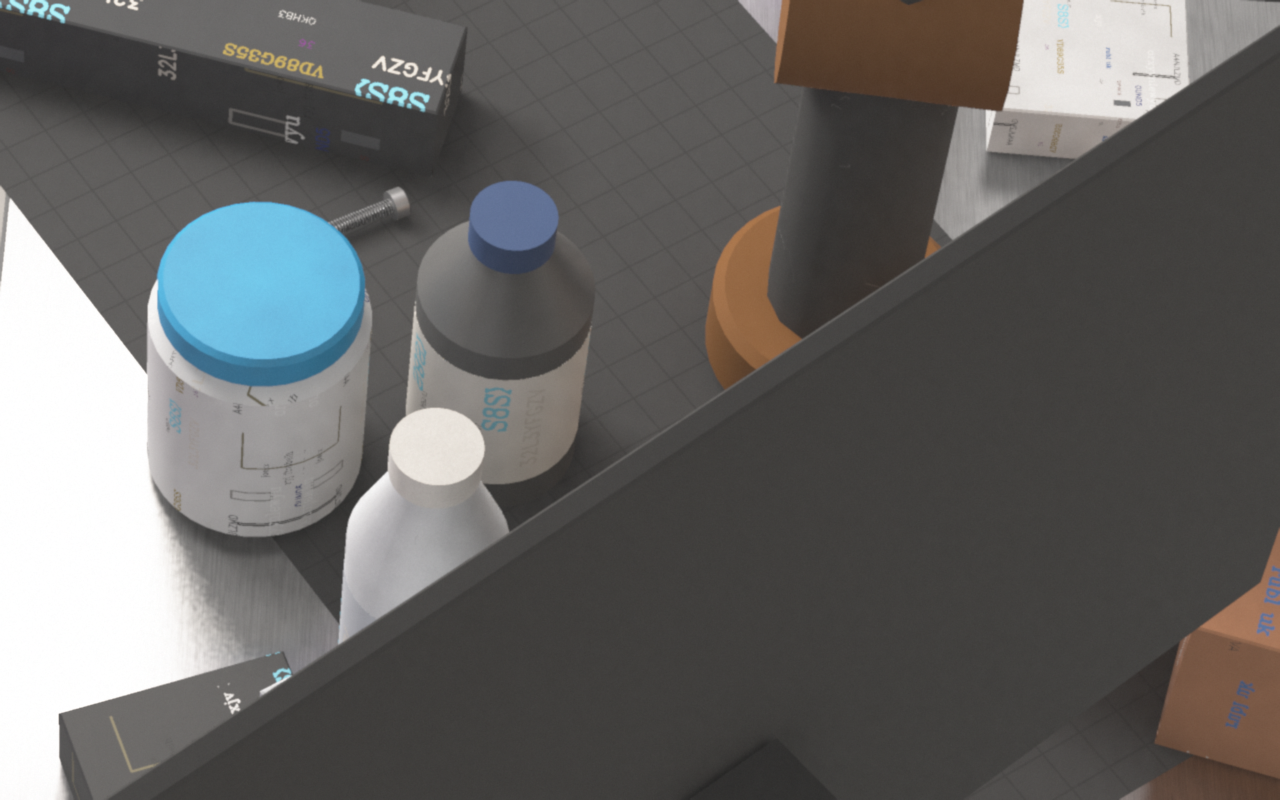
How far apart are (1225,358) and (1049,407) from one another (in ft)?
0.301

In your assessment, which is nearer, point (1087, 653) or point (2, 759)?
point (1087, 653)

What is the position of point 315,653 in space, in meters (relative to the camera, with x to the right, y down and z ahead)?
(-0.113, 0.088, 1.675)

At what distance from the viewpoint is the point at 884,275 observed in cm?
169.6

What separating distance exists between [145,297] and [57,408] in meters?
0.059

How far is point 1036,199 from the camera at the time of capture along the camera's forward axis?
1.222m

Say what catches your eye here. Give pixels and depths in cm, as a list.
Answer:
- bolt (369, 214): 178.1 cm

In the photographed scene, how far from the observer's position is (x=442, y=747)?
118.7cm

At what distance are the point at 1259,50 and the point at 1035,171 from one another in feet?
1.884

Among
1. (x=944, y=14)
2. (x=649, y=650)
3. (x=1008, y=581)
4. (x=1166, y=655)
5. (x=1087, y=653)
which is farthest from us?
(x=1166, y=655)

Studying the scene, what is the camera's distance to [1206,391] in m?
1.394

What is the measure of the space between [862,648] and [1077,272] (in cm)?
14.0

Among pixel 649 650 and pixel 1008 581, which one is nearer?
pixel 649 650

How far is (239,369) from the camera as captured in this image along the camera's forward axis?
1.620m

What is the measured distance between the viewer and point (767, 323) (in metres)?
1.733

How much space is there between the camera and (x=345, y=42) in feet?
5.868

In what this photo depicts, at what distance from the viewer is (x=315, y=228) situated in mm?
1652

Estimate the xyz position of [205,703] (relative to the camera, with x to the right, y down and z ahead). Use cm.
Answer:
(-14.6, 10.2, 162.3)
